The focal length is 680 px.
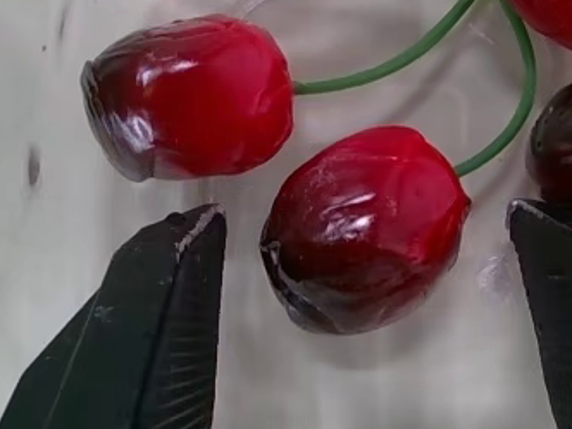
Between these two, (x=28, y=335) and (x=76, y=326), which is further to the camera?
(x=28, y=335)

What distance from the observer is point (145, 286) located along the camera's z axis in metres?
0.087

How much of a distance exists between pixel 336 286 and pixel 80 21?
0.068 metres

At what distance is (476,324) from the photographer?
11.1 centimetres

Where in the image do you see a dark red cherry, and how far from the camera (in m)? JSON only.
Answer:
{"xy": [352, 247], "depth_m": 0.088}

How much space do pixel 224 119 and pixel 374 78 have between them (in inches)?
1.21

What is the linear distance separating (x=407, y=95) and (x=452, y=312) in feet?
0.119

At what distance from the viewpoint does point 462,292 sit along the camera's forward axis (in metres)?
0.111

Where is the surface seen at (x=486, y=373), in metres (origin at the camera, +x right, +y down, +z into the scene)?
(0.033, 0.026, 0.112)

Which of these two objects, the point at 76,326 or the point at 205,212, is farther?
the point at 205,212

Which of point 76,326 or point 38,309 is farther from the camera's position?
point 38,309

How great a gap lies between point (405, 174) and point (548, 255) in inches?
1.01

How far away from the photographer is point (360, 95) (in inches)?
4.35

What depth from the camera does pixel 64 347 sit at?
74 millimetres

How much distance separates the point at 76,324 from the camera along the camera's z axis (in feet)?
0.257

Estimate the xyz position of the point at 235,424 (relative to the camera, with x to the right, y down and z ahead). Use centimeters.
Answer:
(-0.9, 3.6, 11.8)

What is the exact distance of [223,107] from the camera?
9.0 centimetres

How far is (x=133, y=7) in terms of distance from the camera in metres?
0.118
